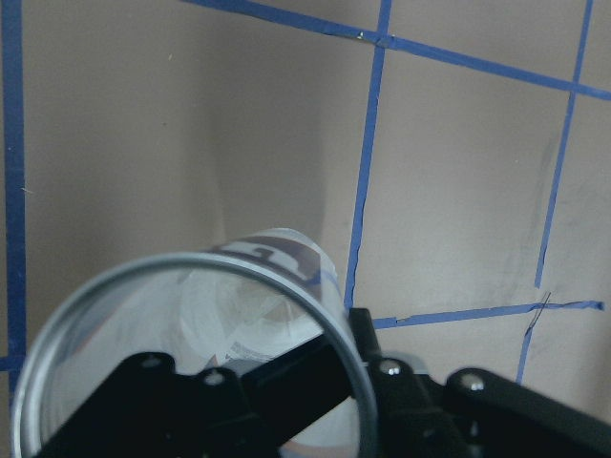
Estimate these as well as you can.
the spot at pixel (176, 131) z distance from camera	294mm
the spot at pixel (374, 376) distance from lens	113mm
viewer distance to the spot at pixel (223, 277)	239mm
farther item, the spot at pixel (270, 93) vs the spot at pixel (579, 428)	The spot at pixel (270, 93)
depth of the spot at pixel (437, 74)	379mm
depth of the spot at pixel (50, 221)	272mm
measured distance the spot at pixel (270, 93) to the spot at pixel (374, 376)	249mm
